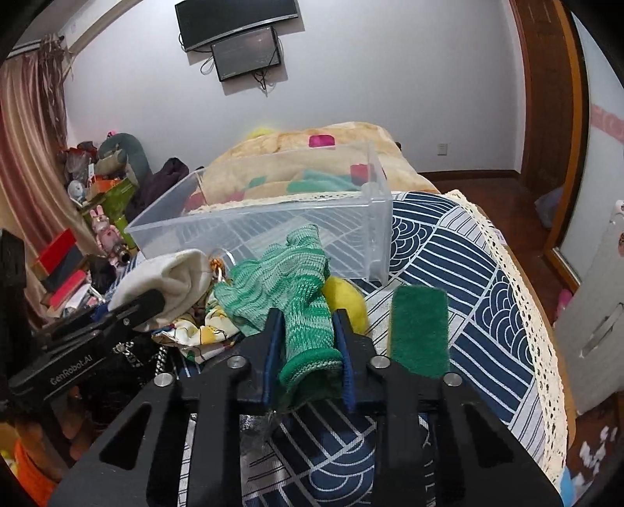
So how far away from us is the spot at pixel (x=375, y=403) in this picture? Round it. about 0.06 m
Estimate how far from the lens the spot at pixel (x=240, y=243) is. Round it. about 0.19 m
Distance of the spot at pixel (x=490, y=190) from camera < 0.7 m? (yes/no) no
Along the viewing direction, how far away is the spot at pixel (x=321, y=358)? Round it. about 0.08 m
Range to the spot at pixel (x=282, y=266)? Round it. about 0.13 m
Range to the spot at pixel (x=395, y=349)? Round it. about 0.11 m
Please tell me the depth of the spot at pixel (x=459, y=125) as seen from the camera. Round it. about 1.28 m
How far apart, point to point, are the spot at pixel (x=375, y=403) and the spot at pixel (x=459, y=125)? Round it. about 1.93 m
